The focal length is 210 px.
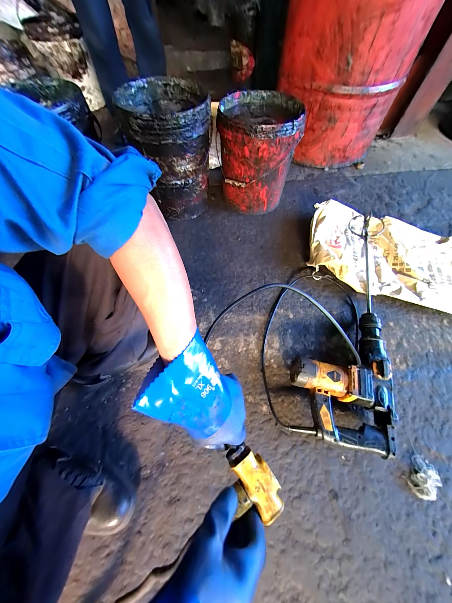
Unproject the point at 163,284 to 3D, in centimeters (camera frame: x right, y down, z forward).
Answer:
(-7.3, -1.9, 24.5)

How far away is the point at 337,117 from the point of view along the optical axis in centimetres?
95.3

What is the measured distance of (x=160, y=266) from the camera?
0.24 m

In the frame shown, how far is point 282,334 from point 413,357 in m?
0.40

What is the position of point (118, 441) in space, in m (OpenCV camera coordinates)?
(-0.277, 0.359, 0.545)

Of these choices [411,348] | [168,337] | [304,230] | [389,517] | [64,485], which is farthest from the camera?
[304,230]

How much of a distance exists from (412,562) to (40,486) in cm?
76.4

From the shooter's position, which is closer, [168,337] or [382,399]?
[168,337]

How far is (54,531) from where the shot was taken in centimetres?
34.7

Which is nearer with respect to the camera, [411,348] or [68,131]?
[68,131]

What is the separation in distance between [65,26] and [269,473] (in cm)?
234.9

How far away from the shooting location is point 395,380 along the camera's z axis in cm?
62.4

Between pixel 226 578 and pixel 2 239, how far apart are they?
0.40 meters

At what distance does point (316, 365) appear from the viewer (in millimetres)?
560

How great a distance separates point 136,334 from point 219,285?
14.87 inches

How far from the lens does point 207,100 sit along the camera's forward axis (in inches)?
26.08

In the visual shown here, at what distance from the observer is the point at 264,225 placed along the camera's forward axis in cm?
92.5

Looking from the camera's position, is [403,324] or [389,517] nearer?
[389,517]

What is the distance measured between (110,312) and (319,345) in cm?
59.6

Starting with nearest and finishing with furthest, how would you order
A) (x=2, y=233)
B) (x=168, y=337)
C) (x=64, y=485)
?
(x=2, y=233) < (x=168, y=337) < (x=64, y=485)

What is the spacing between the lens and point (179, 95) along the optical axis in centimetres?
78.3

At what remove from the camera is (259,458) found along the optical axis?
325 millimetres

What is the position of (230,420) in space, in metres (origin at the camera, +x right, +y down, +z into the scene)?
(0.006, 0.165, 0.295)
